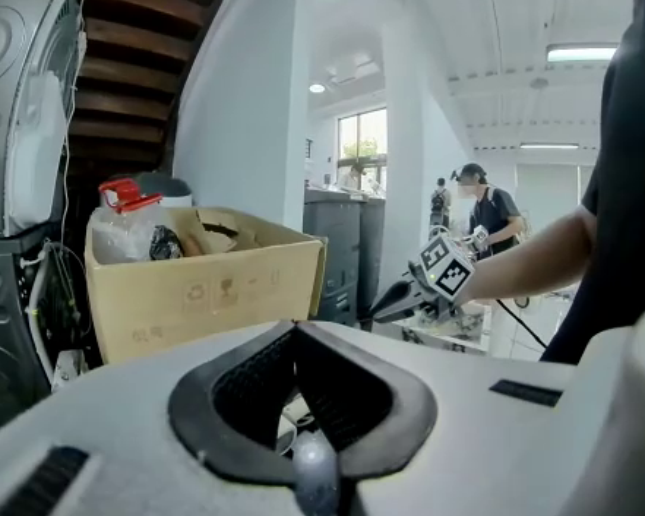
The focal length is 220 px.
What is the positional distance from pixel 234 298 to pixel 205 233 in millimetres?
349

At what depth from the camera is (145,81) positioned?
36.76 inches

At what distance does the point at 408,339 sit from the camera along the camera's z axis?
86.4 centimetres

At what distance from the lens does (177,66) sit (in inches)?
38.85

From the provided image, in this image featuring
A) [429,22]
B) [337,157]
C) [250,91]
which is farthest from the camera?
[337,157]

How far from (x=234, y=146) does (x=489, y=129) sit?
4.831m

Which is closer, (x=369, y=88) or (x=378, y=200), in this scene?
(x=378, y=200)

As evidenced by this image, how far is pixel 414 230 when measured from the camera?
1299mm

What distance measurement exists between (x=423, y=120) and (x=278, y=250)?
1244mm

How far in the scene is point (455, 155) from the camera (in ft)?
14.398

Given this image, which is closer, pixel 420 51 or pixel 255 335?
pixel 255 335

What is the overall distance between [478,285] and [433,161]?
1234mm

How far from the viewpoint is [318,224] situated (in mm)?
1102

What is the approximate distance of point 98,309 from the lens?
0.813 feet

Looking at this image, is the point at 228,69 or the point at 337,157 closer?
the point at 228,69

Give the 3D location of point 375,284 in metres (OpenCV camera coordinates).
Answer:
(0.377, 0.193, 1.610)

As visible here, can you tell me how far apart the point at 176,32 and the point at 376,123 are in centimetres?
387.9

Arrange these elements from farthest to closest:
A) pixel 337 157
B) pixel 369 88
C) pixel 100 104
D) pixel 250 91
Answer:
pixel 337 157, pixel 369 88, pixel 100 104, pixel 250 91

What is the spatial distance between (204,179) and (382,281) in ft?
4.438

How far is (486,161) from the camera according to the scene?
4.607m

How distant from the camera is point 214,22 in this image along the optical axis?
96.0 centimetres

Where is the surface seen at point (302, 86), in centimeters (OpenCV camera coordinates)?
(-6.4, -65.2, 68.5)

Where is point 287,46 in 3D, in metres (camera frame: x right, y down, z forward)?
(-0.116, -0.829, 0.616)
